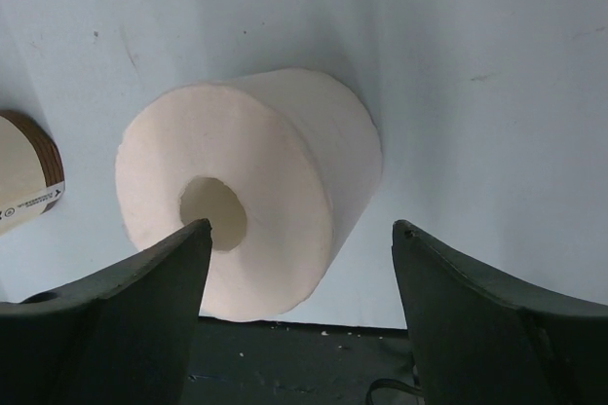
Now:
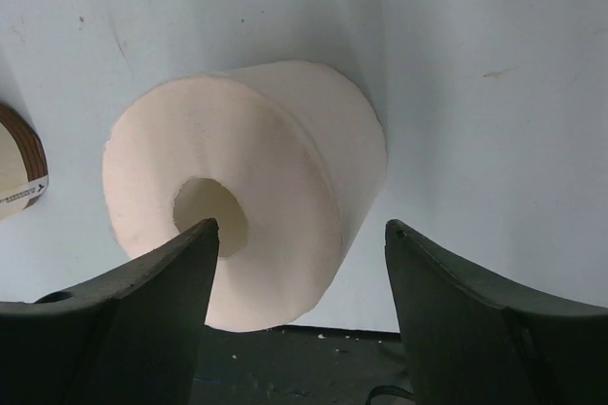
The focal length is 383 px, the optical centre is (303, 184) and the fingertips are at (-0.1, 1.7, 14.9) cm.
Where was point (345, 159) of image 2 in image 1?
[338, 159]
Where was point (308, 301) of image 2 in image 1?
[304, 289]
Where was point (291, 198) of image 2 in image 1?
[287, 195]
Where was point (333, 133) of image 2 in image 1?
[327, 136]
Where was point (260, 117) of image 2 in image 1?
[259, 121]
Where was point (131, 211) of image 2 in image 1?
[142, 210]
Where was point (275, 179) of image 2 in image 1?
[272, 177]
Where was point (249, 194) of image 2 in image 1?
[249, 191]
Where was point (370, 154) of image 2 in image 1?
[365, 155]
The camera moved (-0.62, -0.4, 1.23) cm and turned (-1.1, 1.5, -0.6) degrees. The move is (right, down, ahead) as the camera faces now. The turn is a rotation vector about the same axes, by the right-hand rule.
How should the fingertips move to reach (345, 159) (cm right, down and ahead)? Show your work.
Same point in image 1: (338, 159)
Lens distortion: small
Without the rotation = (338, 159) rotated by (1.1, -1.5, 0.6) degrees = (328, 152)
Disparity in x = 328 - 345 = -17 px
Pixels from centre = 328 - 303 = 25 px
Depth = (focal length * move right - pixels from centre * move ahead) / disparity = (383 * (-0.62) - 25 * 1.23) / (-17) = (-237.46 - 30.75) / (-17) = -268.21 / (-17) = 15.8 cm
Right of the camera = (x - centre x) * depth / focal length = (345 - 303) * 15.8 / 383 = 1.7 cm
Down from the camera = (y - centre y) * depth / focal length = (159 - 184) * 15.8 / 383 = -1.0 cm
Offset = (right, down, depth) - fingertips = (1.7, -1.0, 15.8) - (-0.1, 1.7, 14.9) = (1.8, -2.7, 0.9) cm
If I closed now, would that point be between the fingertips? no
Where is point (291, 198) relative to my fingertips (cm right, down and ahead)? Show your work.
Same point in image 1: (287, 195)
Lens distortion: small
Without the rotation = (287, 195) rotated by (1.1, -1.5, 0.6) degrees = (277, 187)
Disparity in x = 277 - 291 = -14 px
Pixels from centre = 277 - 303 = -26 px
Depth = (focal length * move right - pixels from centre * move ahead) / disparity = (383 * (-0.62) - (-26) * 1.23) / (-14) = (-237.46 - (-31.98)) / (-14) = -205.48 / (-14) = 14.7 cm
Right of the camera = (x - centre x) * depth / focal length = (291 - 303) * 14.7 / 383 = -0.5 cm
Down from the camera = (y - centre y) * depth / focal length = (198 - 184) * 14.7 / 383 = 0.5 cm
Offset = (right, down, depth) - fingertips = (-0.5, 0.5, 14.7) - (-0.1, 1.7, 14.9) = (-0.4, -1.2, -0.2) cm
If I closed now, would that point be between the fingertips? maybe
